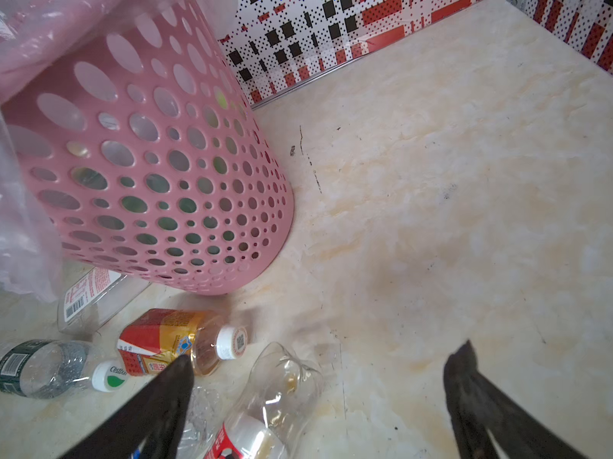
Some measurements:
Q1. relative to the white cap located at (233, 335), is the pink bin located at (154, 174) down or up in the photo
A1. Up.

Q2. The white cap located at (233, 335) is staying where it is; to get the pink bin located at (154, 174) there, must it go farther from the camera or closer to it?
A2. Farther.

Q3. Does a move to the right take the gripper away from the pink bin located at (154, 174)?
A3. Yes.

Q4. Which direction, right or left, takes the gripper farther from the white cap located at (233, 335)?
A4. Right.

